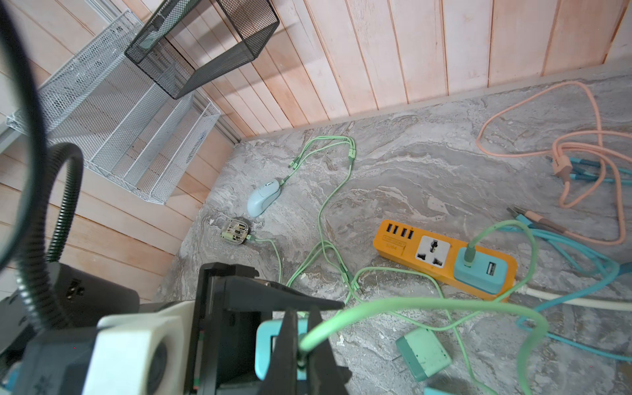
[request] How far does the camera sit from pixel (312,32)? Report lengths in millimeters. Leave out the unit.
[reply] 478
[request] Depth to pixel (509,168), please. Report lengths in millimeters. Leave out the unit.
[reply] 324
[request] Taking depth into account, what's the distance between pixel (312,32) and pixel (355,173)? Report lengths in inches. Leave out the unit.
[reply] 11.8
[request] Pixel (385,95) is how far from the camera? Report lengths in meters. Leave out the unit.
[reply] 0.531
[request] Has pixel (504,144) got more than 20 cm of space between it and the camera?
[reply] Yes
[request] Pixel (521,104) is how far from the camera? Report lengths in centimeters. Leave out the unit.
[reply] 36.0
